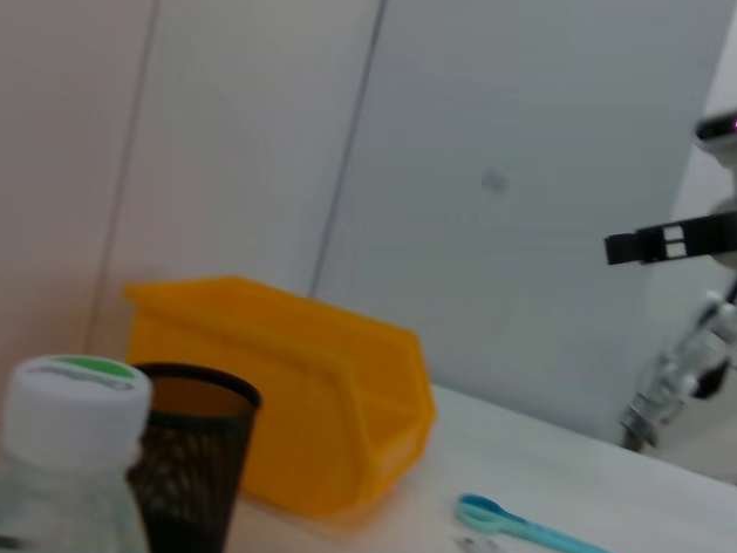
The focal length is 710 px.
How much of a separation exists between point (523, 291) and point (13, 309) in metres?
0.576

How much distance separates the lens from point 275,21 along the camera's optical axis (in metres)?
0.696

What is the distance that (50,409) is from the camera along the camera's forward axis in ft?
0.512

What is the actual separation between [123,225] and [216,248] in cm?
14.3

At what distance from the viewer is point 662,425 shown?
210.2 centimetres

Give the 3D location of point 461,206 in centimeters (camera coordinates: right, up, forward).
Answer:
(11.5, 8.7, 89.1)

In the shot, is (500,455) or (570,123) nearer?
(500,455)

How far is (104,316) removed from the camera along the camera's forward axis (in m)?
0.591

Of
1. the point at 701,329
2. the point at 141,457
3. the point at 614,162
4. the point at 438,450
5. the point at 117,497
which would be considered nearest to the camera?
the point at 117,497

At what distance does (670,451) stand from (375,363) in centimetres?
272.9

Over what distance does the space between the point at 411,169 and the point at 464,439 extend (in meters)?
0.354

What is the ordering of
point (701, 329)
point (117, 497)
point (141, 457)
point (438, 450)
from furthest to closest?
point (701, 329)
point (438, 450)
point (141, 457)
point (117, 497)

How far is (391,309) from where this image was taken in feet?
3.077

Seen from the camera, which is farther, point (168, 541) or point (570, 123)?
point (570, 123)

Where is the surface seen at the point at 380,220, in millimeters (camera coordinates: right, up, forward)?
(15, 73, 930)

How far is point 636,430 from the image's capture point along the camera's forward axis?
2.153 m

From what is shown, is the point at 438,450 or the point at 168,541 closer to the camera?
the point at 168,541

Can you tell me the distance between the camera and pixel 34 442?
0.157 metres

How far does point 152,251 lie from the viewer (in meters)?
0.624

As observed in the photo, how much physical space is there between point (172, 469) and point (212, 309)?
263mm

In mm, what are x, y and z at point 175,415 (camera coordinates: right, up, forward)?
(-95, -69, 353)

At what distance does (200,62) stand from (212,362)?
269mm

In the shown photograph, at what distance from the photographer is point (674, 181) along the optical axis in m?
0.806
